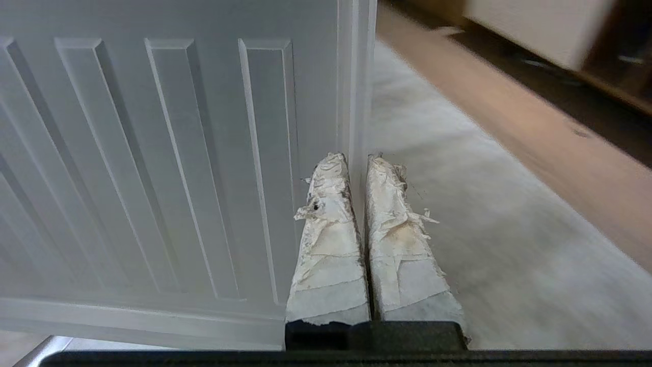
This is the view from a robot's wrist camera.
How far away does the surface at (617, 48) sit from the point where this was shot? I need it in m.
roughly 1.048 meters
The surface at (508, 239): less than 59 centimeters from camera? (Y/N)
N
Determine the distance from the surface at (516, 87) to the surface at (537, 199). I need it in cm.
roughly 58.4 centimeters
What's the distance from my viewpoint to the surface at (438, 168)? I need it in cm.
roughly 101.2 centimeters
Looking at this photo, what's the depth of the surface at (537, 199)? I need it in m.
roughly 0.913 meters
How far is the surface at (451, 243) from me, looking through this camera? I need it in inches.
roughly 32.9 inches
